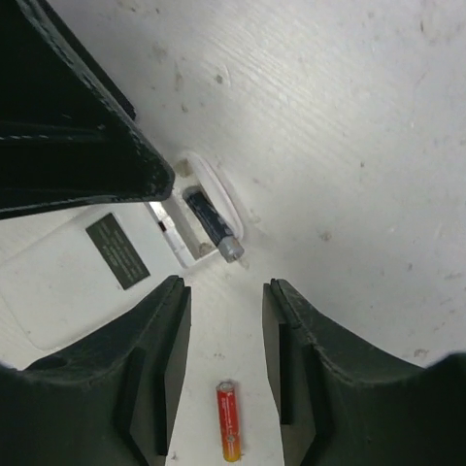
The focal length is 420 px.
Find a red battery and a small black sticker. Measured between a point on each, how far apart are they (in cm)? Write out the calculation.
Red battery: pixel (226, 397), depth ≈ 22.6 cm
Small black sticker: pixel (120, 256), depth ≈ 21.1 cm
Gap across the image ≈ 9.3 cm
Depth gap = 22.6 - 21.1 = 1.5 cm
Straight-line distance = sqrt(gap across the image^2 + depth gap^2) = sqrt(9.3^2 + 1.5^2) = 9.4 cm
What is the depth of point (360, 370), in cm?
6.9
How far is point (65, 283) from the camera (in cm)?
22.1
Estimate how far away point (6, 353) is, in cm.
25.0
